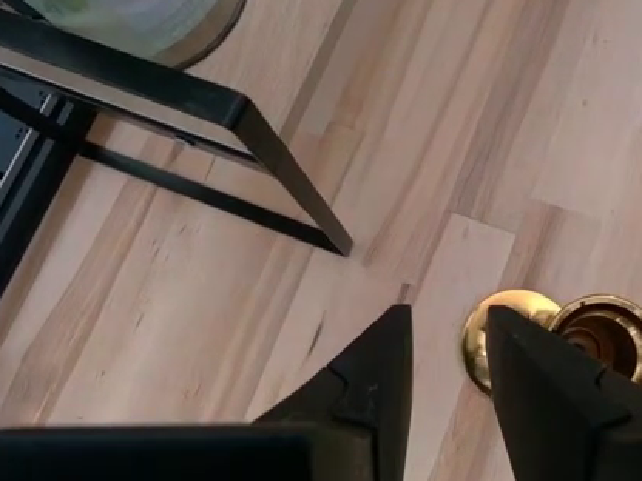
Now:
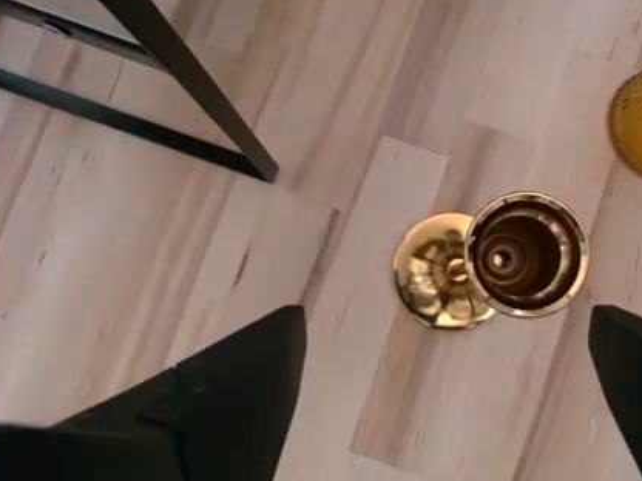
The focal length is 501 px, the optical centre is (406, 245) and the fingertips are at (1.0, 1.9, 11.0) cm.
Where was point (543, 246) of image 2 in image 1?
[619, 344]
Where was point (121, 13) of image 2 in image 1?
[244, 136]
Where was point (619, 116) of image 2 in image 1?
out of view
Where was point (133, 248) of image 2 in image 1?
[218, 315]
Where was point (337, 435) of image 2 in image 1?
out of view
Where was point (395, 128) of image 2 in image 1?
[464, 206]
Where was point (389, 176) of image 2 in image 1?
[458, 252]
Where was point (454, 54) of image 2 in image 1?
[521, 136]
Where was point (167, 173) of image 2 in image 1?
[252, 246]
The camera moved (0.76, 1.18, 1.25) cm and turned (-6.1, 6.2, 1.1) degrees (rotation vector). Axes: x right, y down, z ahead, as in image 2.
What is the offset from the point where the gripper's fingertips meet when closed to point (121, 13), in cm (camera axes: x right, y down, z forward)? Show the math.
In image 1: (244, 136)
Lens distortion: small
Corrected for the turn = (244, 136) rotated by (6.1, -6.2, -1.1) degrees = (173, 76)
Disparity in y = 76 - 13 = 63 px
Pixels from centre = 76 - 245 = -169 px
Depth = (focal length · move down - pixels from centre · move ahead) / disparity = (501 · 1.18 - (-169) · 1.25) / 63 = (591.18 - (-211.25)) / 63 = 802.43 / 63 = 12.7 cm
Right of the camera = (x - centre x) · depth / focal length = (121 - 406) · 12.7 / 501 = -7.2 cm
Down from the camera = (y - centre y) · depth / focal length = (13 - 245) · 12.7 / 501 = -5.9 cm
Offset = (right, down, depth) - fingertips = (-7.2, -5.9, 12.7) - (1.0, 1.9, 11.0) = (-8.2, -7.8, 1.7) cm
Would the fingertips close on that exact spot? no
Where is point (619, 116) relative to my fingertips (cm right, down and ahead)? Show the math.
In image 1: out of view, so can't triangulate
Estimated depth ≈ 29.3 cm
Right of the camera = (x - centre x) · depth / focal length = (619 - 406) · 29.3 / 501 = 12.5 cm
Down from the camera = (y - centre y) · depth / focal length = (116 - 245) · 29.3 / 501 = -7.5 cm
Offset = (right, down, depth) - fingertips = (12.5, -7.5, 29.3) - (1.0, 1.9, 11.0) = (11.5, -9.4, 18.3) cm
Would the fingertips close on that exact spot? no
